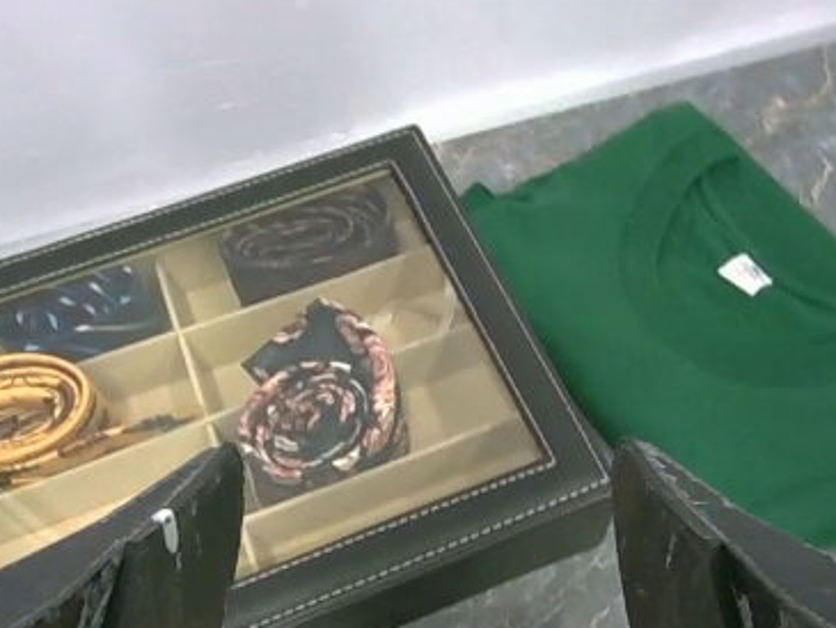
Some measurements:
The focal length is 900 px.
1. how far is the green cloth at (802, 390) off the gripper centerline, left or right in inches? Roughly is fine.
8 inches to the right.
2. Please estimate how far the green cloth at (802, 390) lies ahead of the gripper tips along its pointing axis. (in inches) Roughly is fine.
9 inches.
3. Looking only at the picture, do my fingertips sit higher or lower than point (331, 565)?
Higher.
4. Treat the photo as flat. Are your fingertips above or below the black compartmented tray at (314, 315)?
Below.
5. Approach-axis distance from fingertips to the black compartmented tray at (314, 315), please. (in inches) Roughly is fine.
9 inches.
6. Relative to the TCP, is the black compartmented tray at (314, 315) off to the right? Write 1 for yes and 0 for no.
0
